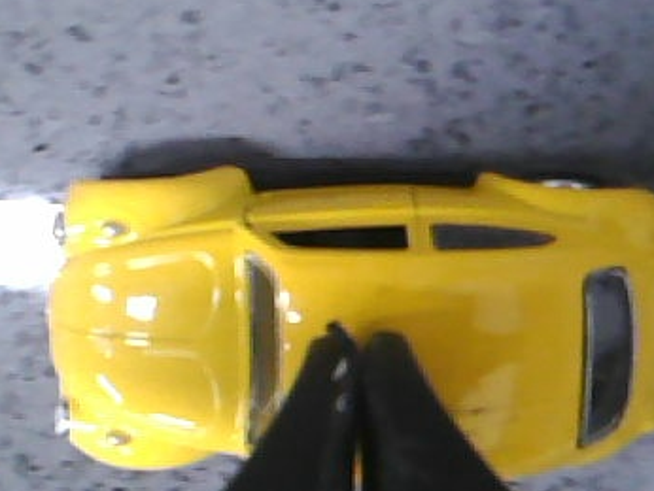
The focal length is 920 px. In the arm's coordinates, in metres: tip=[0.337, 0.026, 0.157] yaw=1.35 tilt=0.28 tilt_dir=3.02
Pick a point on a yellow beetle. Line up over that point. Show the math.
Yellow beetle: at (552, 304)
Spot straight below the gripper: (374, 305)
Error right in the image ≈ 0.026 m
Error up in the image ≈ 0.008 m
Image right, in the arm's axes = (cos(yaw), sin(yaw)) = (cos(1.35), sin(1.35)) = (0.219, 0.976)
Image up, in the arm's axes = (-sin(yaw), cos(yaw)) = (-0.976, 0.219)
Move = error right × image right + error up × image up = 0.026 × (0.219, 0.976) + 0.008 × (-0.976, 0.219) = (-0.002, 0.027) m
New position = tip + move = (0.337, 0.026) + (-0.002, 0.027) = (0.335, 0.053) m
Length of the move = √((-0.002)² + 0.027²) = 0.027 m
Lined up before moving (within 0.02 m)? 0.027 ≥ 0.02, so no
